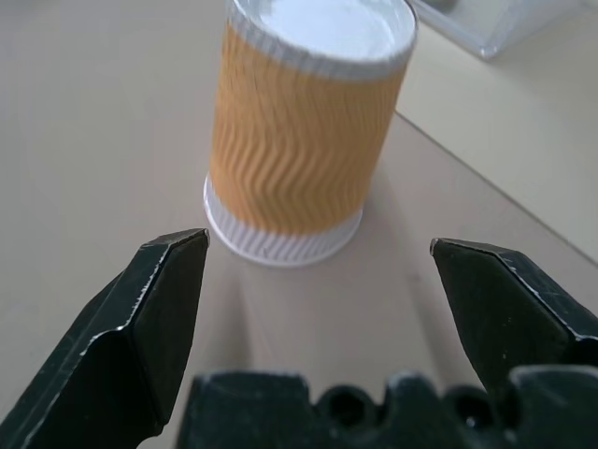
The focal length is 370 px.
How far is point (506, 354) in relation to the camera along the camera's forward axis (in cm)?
7.2

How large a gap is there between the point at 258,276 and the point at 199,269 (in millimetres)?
53

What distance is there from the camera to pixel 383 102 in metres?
0.11

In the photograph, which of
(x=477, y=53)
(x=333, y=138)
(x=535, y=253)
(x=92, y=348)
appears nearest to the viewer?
(x=92, y=348)

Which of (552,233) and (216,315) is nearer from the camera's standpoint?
(216,315)

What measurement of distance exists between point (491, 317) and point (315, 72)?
0.228 feet

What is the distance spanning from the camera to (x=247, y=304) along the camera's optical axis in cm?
14.0

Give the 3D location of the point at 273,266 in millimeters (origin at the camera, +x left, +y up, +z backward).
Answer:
(9, -17, -150)

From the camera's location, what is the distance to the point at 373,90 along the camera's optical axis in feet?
0.33

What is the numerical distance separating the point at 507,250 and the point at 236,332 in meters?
0.09

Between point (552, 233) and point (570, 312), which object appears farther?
point (552, 233)

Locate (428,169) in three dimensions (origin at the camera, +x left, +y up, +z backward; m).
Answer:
(-0.074, 0.030, -0.203)

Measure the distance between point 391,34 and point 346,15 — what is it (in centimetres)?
1.5

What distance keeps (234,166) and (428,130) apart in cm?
14.8

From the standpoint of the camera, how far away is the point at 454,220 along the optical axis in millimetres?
185

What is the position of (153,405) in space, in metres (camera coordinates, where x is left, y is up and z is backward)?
(0.025, -0.032, -0.065)

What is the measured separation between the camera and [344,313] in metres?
0.14

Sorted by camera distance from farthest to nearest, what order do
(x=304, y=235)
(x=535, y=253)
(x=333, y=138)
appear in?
(x=535, y=253) → (x=304, y=235) → (x=333, y=138)

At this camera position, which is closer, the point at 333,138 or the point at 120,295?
the point at 120,295

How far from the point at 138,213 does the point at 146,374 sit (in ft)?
0.34

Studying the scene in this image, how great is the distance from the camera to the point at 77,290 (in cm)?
13.1

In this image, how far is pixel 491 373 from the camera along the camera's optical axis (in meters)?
0.08

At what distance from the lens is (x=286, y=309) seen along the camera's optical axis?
0.14 metres
